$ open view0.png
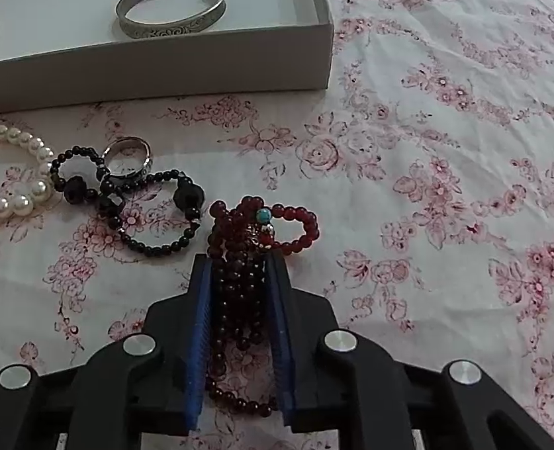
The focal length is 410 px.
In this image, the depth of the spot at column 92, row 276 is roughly 13.4 centimetres.
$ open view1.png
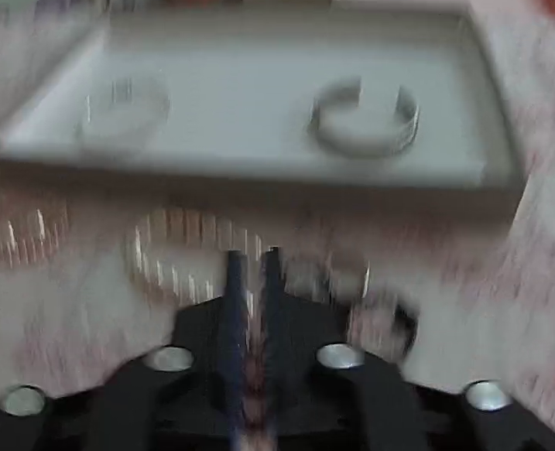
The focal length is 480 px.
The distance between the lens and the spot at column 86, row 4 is 156.8 centimetres.
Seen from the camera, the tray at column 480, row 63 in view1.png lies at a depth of 30.6 centimetres.
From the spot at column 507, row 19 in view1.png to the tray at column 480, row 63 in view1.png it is 13.9 centimetres.
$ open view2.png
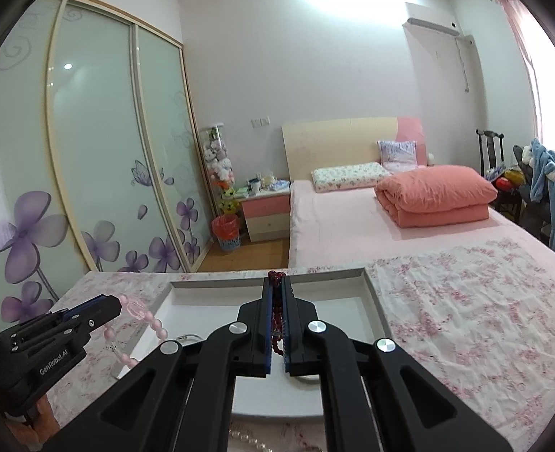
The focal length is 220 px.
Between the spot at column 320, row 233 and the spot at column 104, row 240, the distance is 120.5 centimetres.
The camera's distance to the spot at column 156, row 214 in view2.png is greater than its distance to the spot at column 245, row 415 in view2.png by 133.5 centimetres.
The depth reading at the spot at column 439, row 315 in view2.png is 22.6 centimetres.
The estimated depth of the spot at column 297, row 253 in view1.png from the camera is 24.2 centimetres.
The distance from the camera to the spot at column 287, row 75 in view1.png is 34.9 centimetres.
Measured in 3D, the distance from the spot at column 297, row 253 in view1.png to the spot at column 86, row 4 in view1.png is 173.2 centimetres.
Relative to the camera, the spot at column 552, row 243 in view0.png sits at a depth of 13.7 centimetres.
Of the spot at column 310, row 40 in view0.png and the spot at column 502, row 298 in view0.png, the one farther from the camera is the spot at column 310, row 40 in view0.png.
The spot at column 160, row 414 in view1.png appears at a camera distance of 7.3 centimetres.
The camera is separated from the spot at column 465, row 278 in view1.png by 22.0 centimetres.
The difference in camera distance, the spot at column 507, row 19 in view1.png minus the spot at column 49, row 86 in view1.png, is 5.2 centimetres.
